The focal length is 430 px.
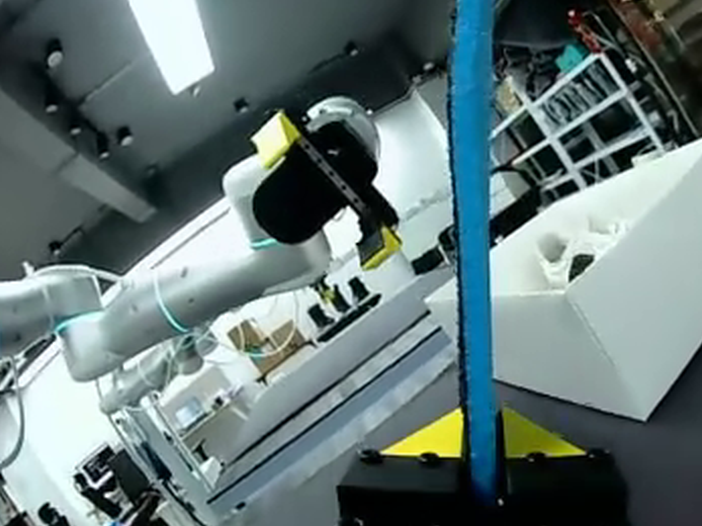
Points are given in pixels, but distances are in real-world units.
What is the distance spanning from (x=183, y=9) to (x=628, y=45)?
2928 mm

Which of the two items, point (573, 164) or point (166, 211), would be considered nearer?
point (573, 164)

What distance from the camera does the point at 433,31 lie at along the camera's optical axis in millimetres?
4335

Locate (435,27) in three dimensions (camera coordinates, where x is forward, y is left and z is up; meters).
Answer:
(4.260, -0.805, 2.687)

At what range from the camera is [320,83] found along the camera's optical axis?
4.831 metres

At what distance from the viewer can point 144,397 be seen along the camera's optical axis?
166.3 centimetres

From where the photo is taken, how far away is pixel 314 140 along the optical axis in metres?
0.343

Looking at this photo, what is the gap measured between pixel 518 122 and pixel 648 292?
4764 mm

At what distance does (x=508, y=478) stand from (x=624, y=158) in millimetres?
4361

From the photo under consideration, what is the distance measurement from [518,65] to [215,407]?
14.936 ft

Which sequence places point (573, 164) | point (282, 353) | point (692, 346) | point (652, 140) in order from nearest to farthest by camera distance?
1. point (692, 346)
2. point (652, 140)
3. point (573, 164)
4. point (282, 353)

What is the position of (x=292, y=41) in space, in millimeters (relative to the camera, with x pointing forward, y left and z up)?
(3956, 743, 2219)

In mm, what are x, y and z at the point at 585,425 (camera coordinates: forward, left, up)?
(325, -205, -154)

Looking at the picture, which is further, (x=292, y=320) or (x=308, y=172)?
(x=292, y=320)

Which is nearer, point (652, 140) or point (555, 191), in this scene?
point (652, 140)

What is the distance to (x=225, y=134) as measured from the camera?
4.763 m

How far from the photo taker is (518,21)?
292.5cm

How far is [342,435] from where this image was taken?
0.802 meters

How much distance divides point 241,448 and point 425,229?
3.547m

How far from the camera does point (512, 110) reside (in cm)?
421.8

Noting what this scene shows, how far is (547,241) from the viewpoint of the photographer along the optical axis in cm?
60.1

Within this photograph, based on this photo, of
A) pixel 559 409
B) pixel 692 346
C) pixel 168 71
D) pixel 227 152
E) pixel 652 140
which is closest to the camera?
pixel 692 346

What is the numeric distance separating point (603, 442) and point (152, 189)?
205.00 inches
